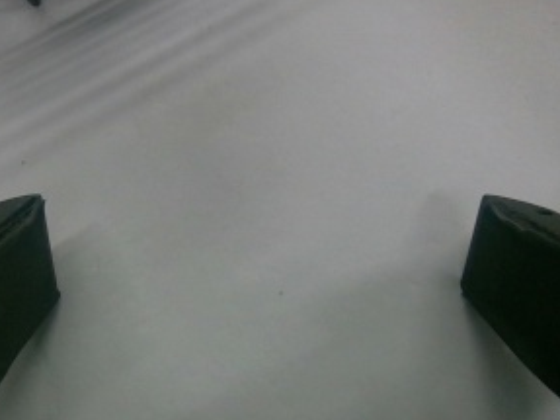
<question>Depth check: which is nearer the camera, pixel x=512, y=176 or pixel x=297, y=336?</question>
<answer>pixel x=297, y=336</answer>
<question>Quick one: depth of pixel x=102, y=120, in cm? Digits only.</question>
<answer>11.2</answer>
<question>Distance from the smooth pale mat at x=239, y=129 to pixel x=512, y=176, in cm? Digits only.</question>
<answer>7.3</answer>
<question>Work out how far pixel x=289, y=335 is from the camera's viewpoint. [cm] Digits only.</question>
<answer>9.6</answer>
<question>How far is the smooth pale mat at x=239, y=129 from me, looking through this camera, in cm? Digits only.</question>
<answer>11.6</answer>
